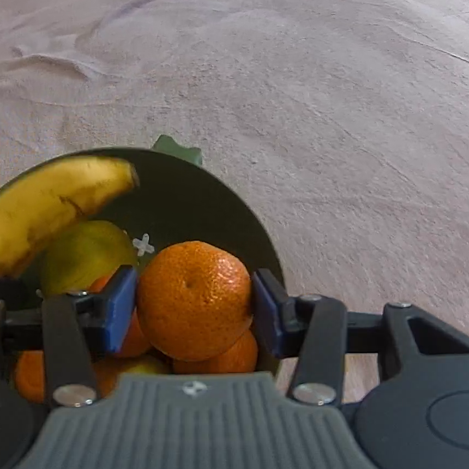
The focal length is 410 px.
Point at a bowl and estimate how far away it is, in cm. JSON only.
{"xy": [202, 190], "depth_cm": 24.8}
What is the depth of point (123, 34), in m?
0.496
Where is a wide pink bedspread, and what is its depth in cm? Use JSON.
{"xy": [311, 32], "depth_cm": 48.6}
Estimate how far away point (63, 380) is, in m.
0.060
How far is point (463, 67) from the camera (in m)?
0.441
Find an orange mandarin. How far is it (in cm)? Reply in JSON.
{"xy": [196, 299], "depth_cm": 12.7}
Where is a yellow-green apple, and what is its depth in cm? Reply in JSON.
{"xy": [87, 256], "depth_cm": 23.2}
